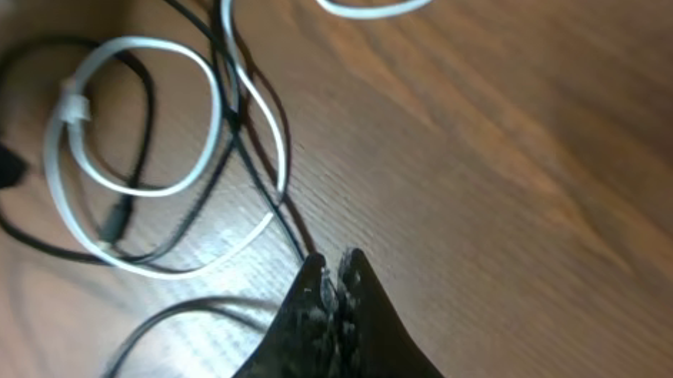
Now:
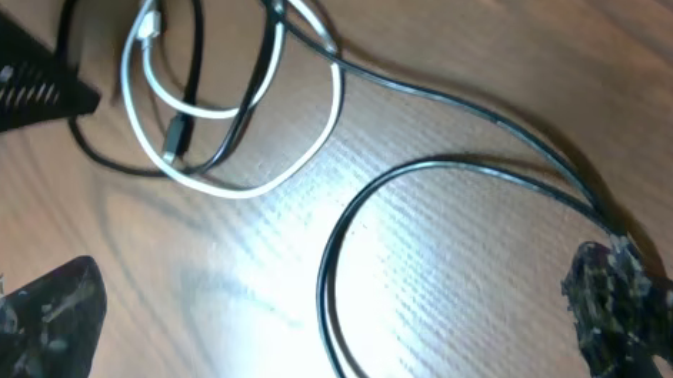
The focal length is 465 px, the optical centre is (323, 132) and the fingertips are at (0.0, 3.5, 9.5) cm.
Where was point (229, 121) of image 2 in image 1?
[174, 208]
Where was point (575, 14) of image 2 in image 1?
[495, 142]
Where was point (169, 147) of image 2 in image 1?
[106, 231]
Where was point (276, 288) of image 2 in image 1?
out of view
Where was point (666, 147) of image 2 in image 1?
[561, 258]
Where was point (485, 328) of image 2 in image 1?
out of view
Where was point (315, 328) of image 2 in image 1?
out of view
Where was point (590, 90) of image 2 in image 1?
[507, 206]
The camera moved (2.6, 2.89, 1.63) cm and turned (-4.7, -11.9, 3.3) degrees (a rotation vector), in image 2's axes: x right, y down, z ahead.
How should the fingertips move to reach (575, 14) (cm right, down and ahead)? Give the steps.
Same point in image 1: (495, 142)
Lens distortion: small
Corrected for the turn = (495, 142) rotated by (4.7, 11.9, -3.3) degrees = (616, 89)
Parallax in y = 89 − 14 = 75 px
Pixels from centre = 89 − 132 = -43 px
Depth = (focal length × move down − pixels from centre × move ahead) / parallax = (465 × 2.89 − (-43) × 1.63) / 75 = (1343.85 − (-70.09)) / 75 = 1413.94 / 75 = 18.9 cm
Right of the camera = (x − centre x) × depth / focal length = (575 − 323) × 18.9 / 465 = 10.2 cm
Down from the camera = (y − centre y) × depth / focal length = (14 − 132) × 18.9 / 465 = -4.8 cm
Offset = (right, down, depth) − fingertips = (10.2, -4.8, 18.9) − (0.0, 3.5, 9.5) = (10.2, -8.3, 9.4) cm
Would closing now pinch that exact spot? no
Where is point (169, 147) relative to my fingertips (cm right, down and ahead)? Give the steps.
Same point in image 1: (106, 231)
Lens distortion: small
Corrected for the turn = (106, 231) rotated by (4.7, 11.9, -3.3) degrees = (221, 195)
Parallax in x = 221 − 169 = 52 px
Pixels from centre = 221 − 323 = -102 px
Depth = (focal length × move right − pixels from centre × move ahead) / parallax = (465 × 2.6 − (-102) × 1.63) / 52 = (1209 − (-166.26)) / 52 = 1375.26 / 52 = 26.4 cm
Right of the camera = (x − centre x) × depth / focal length = (169 − 323) × 26.4 / 465 = -8.7 cm
Down from the camera = (y − centre y) × depth / focal length = (147 − 132) × 26.4 / 465 = 0.9 cm
Offset = (right, down, depth) − fingertips = (-8.7, 0.9, 26.4) − (0.0, 3.5, 9.5) = (-8.7, -2.6, 16.9) cm
Would closing now pinch that exact spot? no
